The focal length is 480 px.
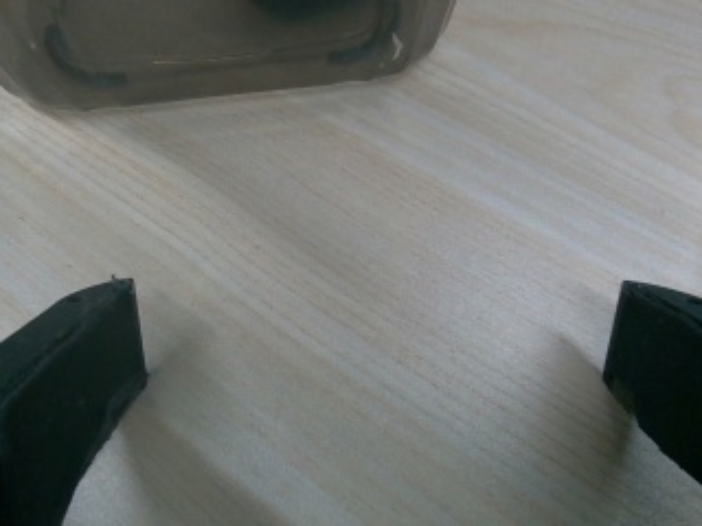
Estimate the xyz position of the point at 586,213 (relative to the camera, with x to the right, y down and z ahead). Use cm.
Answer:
(5.7, -1.2, 11.8)

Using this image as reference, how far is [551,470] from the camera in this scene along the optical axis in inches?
3.62

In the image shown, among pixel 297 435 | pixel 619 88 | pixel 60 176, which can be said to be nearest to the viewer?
pixel 297 435

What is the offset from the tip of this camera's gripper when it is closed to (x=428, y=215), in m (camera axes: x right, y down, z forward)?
(0.015, -0.018, 0.004)

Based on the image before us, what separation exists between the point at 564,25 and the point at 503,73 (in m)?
0.031

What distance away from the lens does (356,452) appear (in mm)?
92

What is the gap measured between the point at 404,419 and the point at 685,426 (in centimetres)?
4.6

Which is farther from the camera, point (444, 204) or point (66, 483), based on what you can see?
point (444, 204)

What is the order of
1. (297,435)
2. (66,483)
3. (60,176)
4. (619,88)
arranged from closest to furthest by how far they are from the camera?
(66,483)
(297,435)
(60,176)
(619,88)

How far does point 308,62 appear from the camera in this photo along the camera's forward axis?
13.5cm

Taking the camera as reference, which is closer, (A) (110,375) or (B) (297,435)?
(A) (110,375)

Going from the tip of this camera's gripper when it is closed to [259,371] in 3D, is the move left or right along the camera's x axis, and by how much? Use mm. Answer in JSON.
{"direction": "left", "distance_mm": 23}

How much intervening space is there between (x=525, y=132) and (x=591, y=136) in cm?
1.7

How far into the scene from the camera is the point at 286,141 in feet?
0.411

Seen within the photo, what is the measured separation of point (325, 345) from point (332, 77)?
0.254ft

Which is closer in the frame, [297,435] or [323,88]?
[297,435]

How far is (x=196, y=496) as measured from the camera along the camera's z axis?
0.087 m

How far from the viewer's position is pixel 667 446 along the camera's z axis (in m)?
0.074

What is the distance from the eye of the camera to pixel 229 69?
0.133 m

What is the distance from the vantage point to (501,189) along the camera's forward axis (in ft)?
0.396

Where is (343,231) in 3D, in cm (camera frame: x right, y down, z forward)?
(-0.2, -0.8, 11.4)

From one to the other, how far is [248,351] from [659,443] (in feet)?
0.243

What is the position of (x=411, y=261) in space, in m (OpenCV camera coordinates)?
(0.014, 0.000, 0.111)

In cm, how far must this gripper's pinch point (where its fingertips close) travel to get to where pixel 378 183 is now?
2.8

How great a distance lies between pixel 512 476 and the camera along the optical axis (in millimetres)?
91

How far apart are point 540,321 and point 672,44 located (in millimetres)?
104

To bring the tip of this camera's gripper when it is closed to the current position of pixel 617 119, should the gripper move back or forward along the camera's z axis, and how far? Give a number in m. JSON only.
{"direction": "forward", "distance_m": 0.020}
